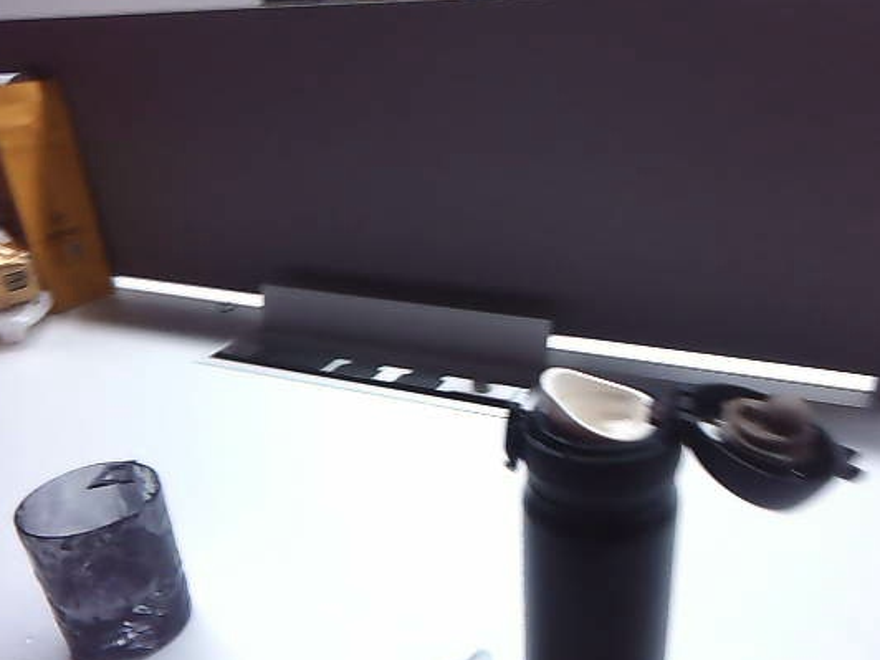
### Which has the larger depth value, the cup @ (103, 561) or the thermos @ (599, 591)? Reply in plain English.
For the cup @ (103, 561) versus the thermos @ (599, 591), the deeper object is the cup.

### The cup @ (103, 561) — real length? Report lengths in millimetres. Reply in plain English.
The length of the cup @ (103, 561) is about 120 millimetres.

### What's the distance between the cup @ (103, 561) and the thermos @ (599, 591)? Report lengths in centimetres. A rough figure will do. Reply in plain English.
Measured in 3D, the distance from the cup @ (103, 561) to the thermos @ (599, 591) is 29 centimetres.

